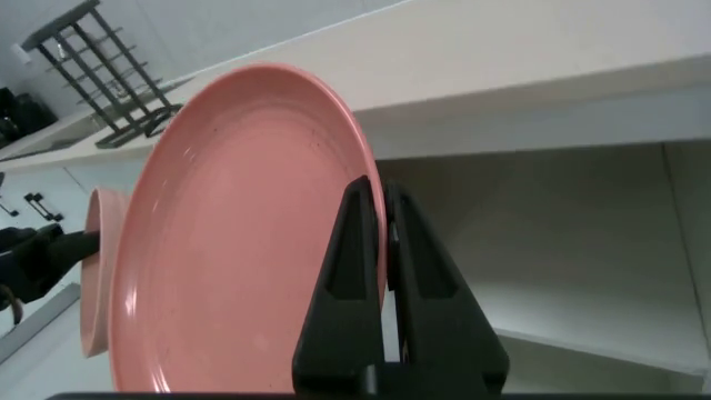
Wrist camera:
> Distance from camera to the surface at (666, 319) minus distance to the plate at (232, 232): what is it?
~25.2 cm
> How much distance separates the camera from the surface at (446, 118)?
~29.4 cm
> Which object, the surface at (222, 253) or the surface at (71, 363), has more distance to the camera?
the surface at (71, 363)
